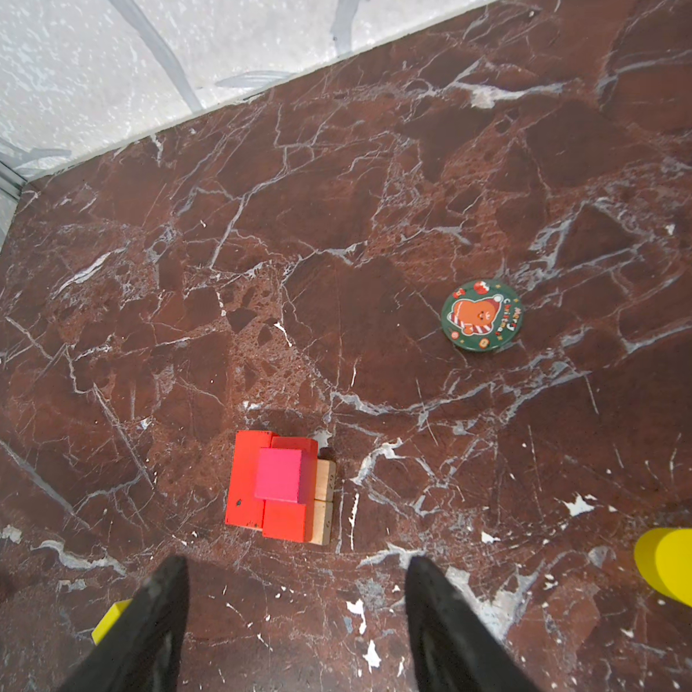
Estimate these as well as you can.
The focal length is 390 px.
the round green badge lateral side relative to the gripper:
right
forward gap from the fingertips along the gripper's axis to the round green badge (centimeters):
18
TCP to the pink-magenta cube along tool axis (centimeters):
12
